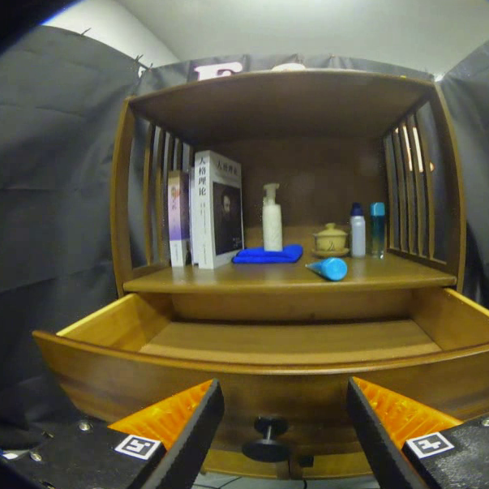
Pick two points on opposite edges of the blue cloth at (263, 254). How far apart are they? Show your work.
Actual size ≈ 13.6 cm
Edge pixels: (238, 254), (302, 254)
Size in pixels = 302 − 238 = 64 px
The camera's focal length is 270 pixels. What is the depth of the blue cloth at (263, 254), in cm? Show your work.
Depth = focal length × actual size ÷ size in pixels = 270 × 13.6 ÷ 64 = 57.4 cm
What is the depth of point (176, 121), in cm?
45.4
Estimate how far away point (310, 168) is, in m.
0.660
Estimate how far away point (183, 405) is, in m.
0.111
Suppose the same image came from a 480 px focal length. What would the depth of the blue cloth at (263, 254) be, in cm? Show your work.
Depth = focal length × actual size ÷ size in pixels = 480 × 13.6 ÷ 64 = 102.0 cm
